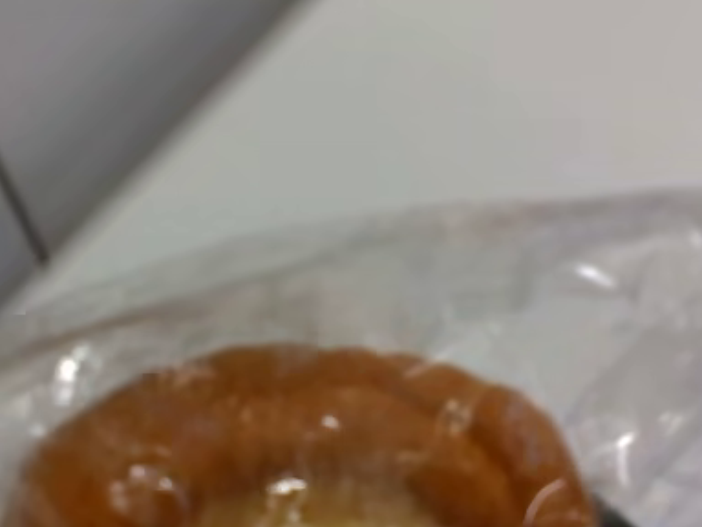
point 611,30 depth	436 millimeters
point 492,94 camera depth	418 millimeters
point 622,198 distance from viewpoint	394 millimeters
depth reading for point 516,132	409 millimeters
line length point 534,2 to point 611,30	31 millimeters
